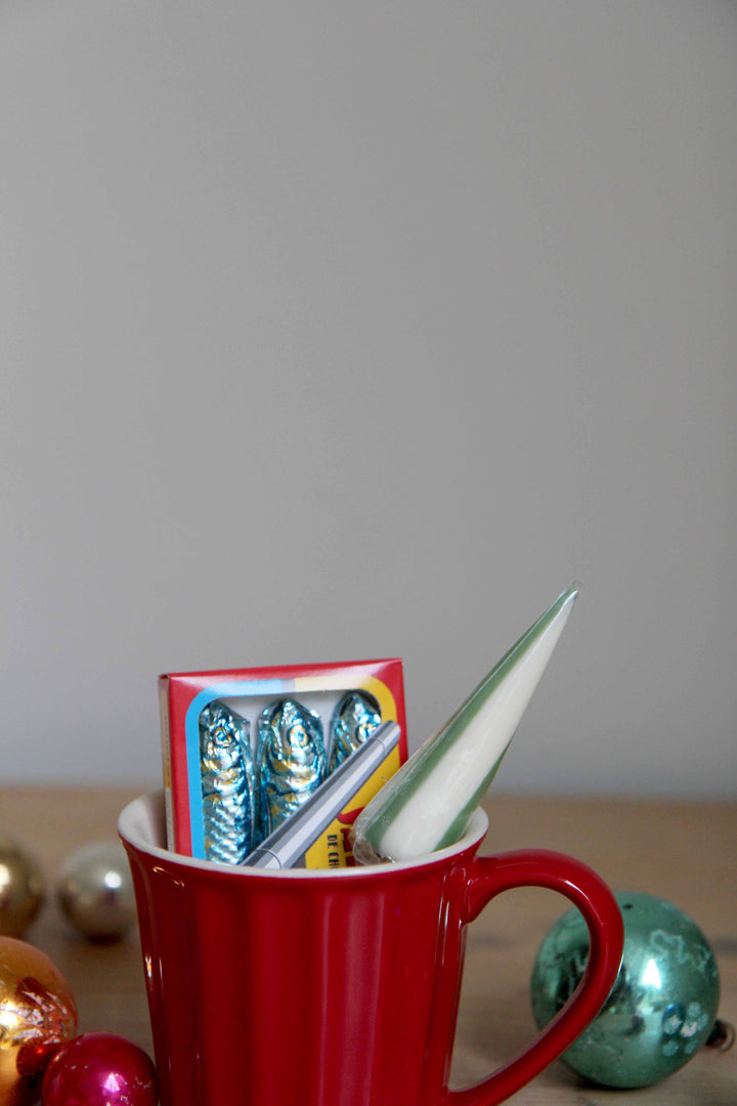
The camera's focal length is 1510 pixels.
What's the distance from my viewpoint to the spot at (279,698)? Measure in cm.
around 40.9 centimeters
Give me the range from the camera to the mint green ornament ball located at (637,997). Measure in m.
around 0.428 meters
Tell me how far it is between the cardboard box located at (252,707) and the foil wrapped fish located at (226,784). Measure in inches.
around 0.9 inches
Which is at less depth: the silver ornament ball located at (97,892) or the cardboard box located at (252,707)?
the cardboard box
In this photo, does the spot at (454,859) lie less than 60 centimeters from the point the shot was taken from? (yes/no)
yes
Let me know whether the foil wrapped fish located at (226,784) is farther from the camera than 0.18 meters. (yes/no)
yes
